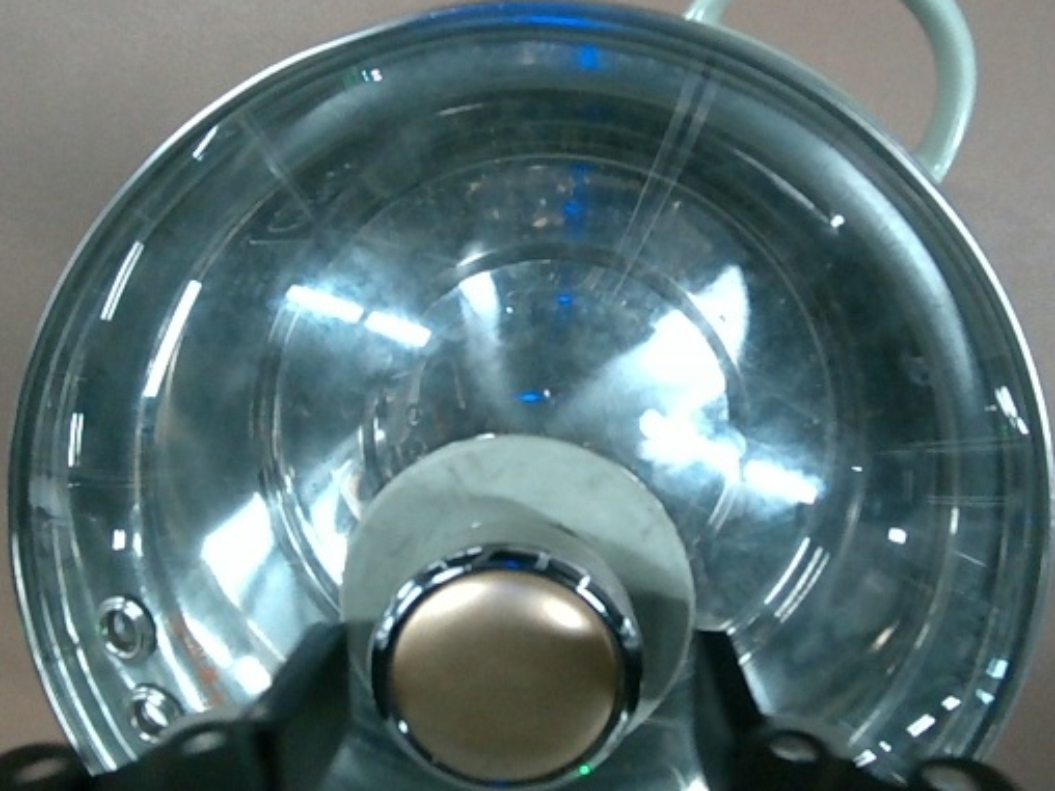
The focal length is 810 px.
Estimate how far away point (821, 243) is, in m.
0.18
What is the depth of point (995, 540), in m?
0.19
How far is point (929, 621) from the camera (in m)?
0.19
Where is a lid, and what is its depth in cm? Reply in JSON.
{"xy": [478, 225], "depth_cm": 19.6}
